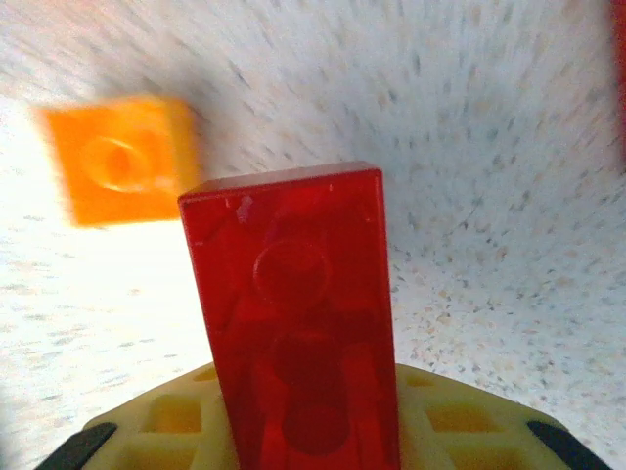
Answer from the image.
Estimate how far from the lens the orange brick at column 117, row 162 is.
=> 9.8 cm
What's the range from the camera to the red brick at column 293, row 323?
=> 6.2 cm
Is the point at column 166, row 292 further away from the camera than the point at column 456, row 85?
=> yes
